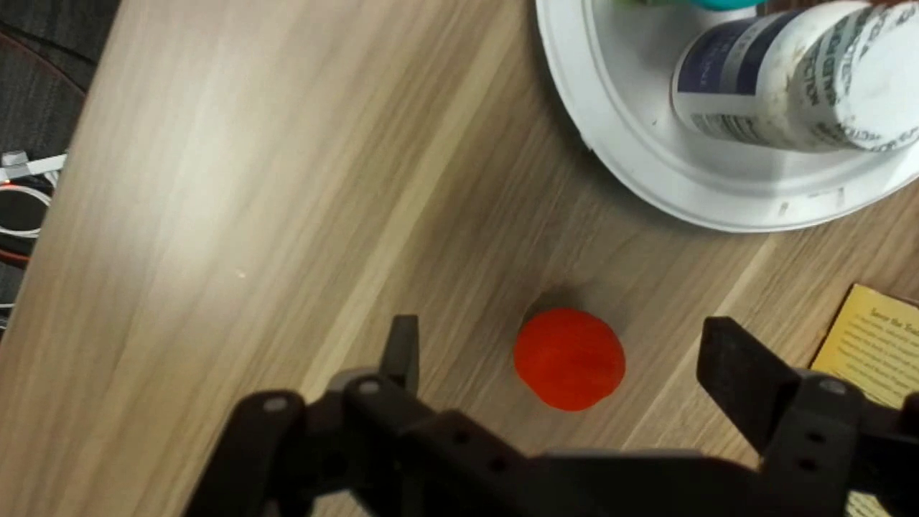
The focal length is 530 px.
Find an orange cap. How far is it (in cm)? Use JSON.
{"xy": [569, 356], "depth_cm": 20.8}
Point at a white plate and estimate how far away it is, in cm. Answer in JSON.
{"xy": [735, 187], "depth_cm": 22.5}
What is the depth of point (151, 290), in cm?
21.9
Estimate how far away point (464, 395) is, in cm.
25.5
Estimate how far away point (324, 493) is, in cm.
11.4
